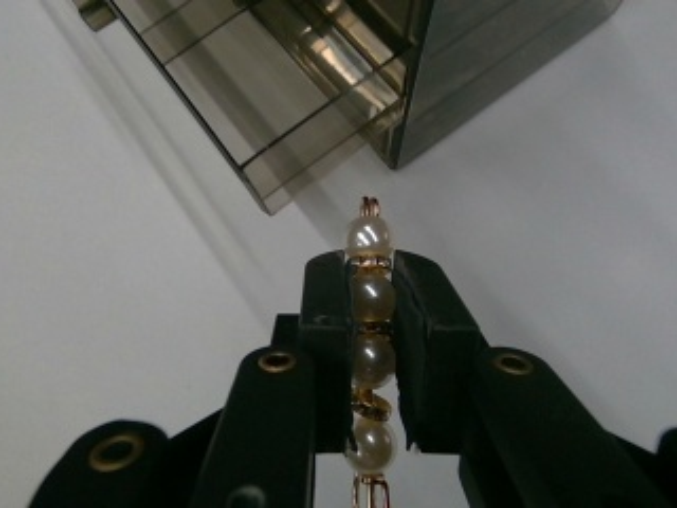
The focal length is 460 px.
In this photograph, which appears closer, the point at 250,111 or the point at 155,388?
the point at 155,388

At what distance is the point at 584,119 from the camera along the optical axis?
20.6 cm

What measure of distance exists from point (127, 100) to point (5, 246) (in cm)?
8.6

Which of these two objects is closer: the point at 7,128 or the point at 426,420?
the point at 426,420

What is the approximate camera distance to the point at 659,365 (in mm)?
179

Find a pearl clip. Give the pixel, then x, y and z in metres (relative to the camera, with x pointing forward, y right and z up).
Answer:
(371,318), at (0.091, 0.006, -0.013)

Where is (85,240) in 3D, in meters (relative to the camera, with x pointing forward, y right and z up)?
(0.195, -0.110, 0.006)

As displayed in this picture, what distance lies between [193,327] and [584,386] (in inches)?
6.06

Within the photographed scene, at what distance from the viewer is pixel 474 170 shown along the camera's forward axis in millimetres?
201

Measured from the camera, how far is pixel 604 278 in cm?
18.8

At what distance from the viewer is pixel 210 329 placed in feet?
0.601

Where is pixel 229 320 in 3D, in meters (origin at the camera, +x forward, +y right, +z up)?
(0.184, -0.044, -0.027)

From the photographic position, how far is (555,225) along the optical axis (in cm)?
19.4

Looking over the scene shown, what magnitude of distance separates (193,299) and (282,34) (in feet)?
0.432

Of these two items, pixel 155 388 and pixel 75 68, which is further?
pixel 75 68

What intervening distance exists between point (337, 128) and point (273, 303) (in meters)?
0.076

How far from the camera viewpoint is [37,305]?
18.7cm

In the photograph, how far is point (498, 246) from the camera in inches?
7.56
